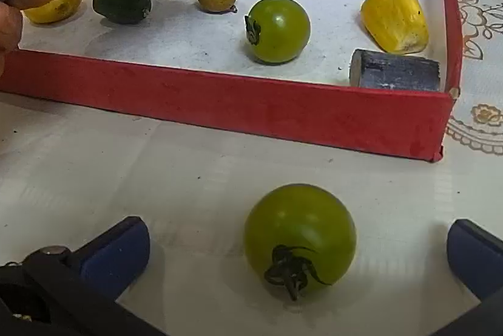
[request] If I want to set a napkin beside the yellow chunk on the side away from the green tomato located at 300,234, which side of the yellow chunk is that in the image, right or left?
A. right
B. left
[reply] A.
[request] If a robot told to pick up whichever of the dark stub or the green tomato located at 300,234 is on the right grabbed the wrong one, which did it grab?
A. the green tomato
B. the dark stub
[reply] A.
